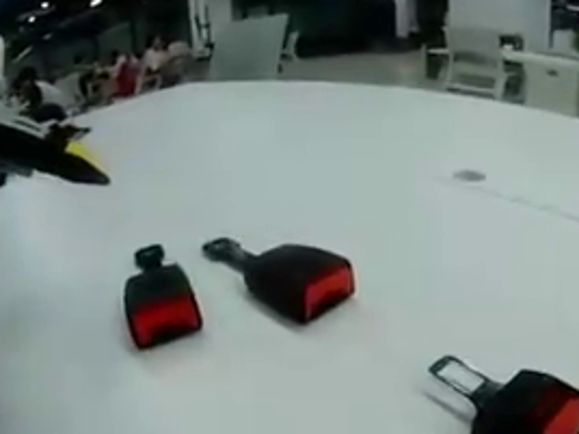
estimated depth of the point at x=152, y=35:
5.90 m
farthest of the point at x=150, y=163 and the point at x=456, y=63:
the point at x=456, y=63
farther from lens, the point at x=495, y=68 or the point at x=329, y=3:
the point at x=329, y=3
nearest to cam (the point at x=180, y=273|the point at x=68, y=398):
the point at x=68, y=398
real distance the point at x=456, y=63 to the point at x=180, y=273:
3.04 m
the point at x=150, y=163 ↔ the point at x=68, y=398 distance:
0.57 m
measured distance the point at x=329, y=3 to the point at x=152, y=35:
2.42 m
